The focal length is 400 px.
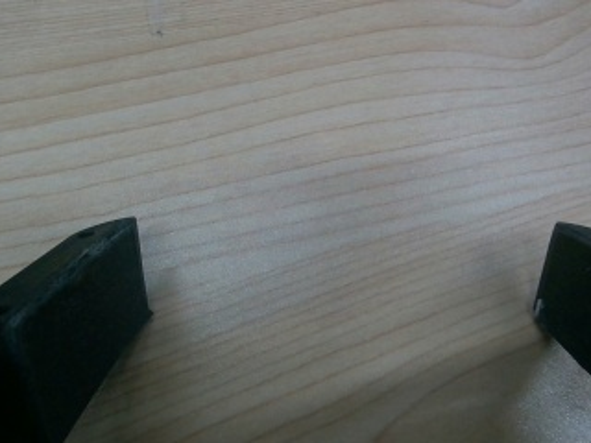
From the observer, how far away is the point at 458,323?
0.316 ft

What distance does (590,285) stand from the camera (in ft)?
0.237

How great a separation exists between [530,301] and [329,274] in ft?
0.166

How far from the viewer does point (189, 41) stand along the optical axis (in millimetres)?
135

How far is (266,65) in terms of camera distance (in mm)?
130

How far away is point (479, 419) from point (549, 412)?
1.6 cm

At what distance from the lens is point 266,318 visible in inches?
3.83

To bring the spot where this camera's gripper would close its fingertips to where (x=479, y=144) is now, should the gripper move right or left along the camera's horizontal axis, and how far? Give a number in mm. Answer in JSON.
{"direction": "right", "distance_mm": 43}

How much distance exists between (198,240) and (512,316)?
0.081 metres

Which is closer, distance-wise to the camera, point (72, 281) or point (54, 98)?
point (72, 281)

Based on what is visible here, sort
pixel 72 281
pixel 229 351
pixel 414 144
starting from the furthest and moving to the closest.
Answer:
1. pixel 414 144
2. pixel 229 351
3. pixel 72 281

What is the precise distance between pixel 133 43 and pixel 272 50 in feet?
0.152

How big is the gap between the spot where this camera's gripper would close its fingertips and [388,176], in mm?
25

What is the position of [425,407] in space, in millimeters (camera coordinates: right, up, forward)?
(29, -42, 89)

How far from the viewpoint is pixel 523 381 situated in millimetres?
91

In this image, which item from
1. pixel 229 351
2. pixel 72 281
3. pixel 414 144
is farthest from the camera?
pixel 414 144

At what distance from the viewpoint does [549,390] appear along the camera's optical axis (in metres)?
0.090

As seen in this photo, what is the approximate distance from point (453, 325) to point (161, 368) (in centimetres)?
7.0

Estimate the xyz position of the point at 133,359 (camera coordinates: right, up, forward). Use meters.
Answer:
(-0.038, -0.032, 0.093)

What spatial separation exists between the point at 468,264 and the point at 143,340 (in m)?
0.083

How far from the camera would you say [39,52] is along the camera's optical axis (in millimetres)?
132

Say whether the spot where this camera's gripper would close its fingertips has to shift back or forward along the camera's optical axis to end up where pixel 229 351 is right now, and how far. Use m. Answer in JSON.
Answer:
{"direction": "back", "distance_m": 0.019}

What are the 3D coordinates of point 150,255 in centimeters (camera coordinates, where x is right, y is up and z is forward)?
(-3.7, -0.9, 10.4)

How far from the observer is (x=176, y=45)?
0.134 m

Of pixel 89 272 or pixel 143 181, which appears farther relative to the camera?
pixel 143 181

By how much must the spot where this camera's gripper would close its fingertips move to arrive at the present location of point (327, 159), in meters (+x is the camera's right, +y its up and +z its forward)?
(-0.002, 0.025, 0.002)

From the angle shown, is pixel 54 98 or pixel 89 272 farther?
pixel 54 98
